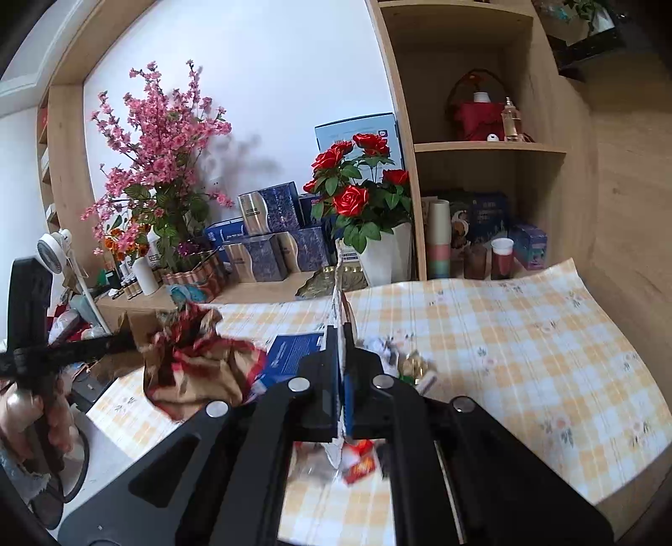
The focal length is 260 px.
Q1. Tell me how far into the scene pixel [371, 282] sits, measured from the camera.
A1. 71.1 cm.

Q2. Tell me whether pixel [374, 234] is closer to the camera than pixel [321, 113]. (yes/no)
A2. Yes.

Q3. How far from the camera would you say pixel [457, 312] is?
A3. 51.8 cm.

Q4. Is pixel [300, 340] nearer to the point the photo was taken from than pixel [150, 111]? (yes/no)
A4. Yes.

Q5. Where along the depth axis is pixel [277, 341], counting from the camera?
A5. 48.3 cm.

Q6. Could you work out the distance between pixel [321, 113] and pixel [150, 111]?
A6. 73.7 cm.

